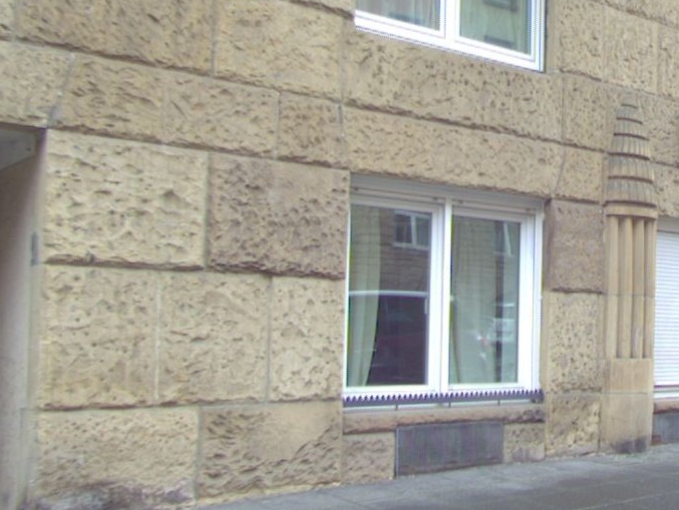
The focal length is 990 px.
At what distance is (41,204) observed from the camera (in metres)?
6.33

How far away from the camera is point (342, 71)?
7.32 metres

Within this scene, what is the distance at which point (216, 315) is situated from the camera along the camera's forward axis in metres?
6.75

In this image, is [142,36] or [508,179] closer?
[142,36]

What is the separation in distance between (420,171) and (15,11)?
9.63ft

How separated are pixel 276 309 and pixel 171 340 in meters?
0.75

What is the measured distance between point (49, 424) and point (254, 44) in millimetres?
2711

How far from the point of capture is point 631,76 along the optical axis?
29.2 ft

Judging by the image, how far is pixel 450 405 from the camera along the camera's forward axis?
25.5ft

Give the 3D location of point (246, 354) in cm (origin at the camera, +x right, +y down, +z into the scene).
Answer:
(-60, 65, 686)

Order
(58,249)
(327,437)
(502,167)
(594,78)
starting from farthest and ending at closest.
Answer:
(594,78), (502,167), (327,437), (58,249)

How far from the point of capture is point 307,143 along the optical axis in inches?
281

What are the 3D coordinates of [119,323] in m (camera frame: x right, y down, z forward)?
(-1.32, 0.42, 6.43)

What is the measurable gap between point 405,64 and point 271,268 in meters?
1.86

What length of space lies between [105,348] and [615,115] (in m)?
4.89

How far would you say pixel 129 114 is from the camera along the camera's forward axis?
6481 millimetres

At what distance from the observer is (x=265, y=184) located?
22.9 feet

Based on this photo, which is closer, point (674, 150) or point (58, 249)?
point (58, 249)

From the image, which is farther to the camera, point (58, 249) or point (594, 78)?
point (594, 78)

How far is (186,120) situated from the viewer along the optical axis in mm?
6687

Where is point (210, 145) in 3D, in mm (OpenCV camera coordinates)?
(-818, -693, 6808)

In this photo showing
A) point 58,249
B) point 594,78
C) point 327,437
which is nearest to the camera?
point 58,249

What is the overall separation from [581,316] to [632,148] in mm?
1566
